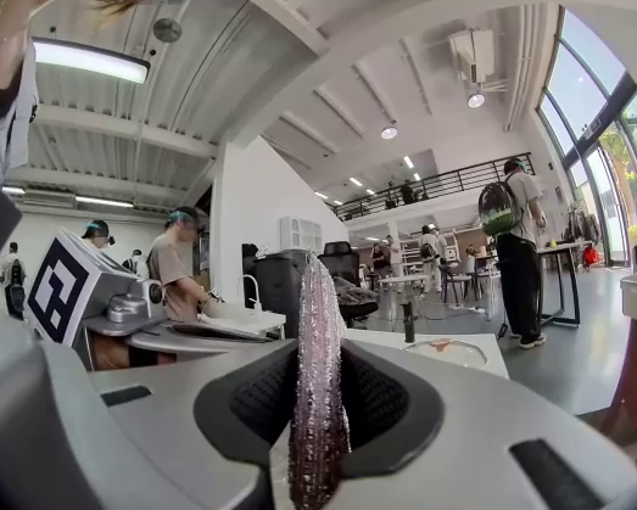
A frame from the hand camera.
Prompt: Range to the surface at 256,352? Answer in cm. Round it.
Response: 8

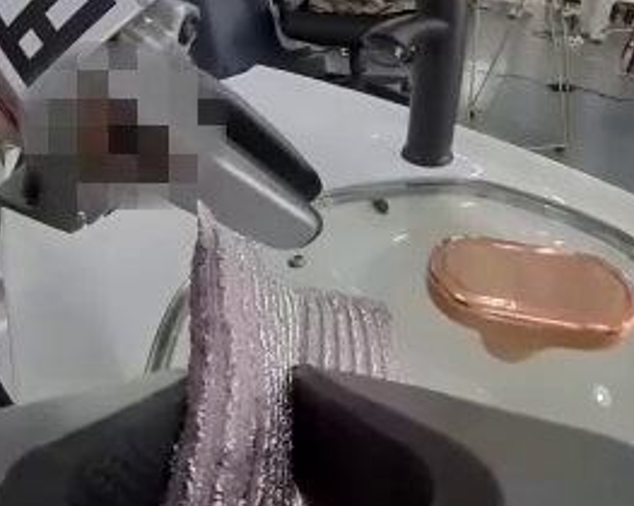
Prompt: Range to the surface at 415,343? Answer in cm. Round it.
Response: 19

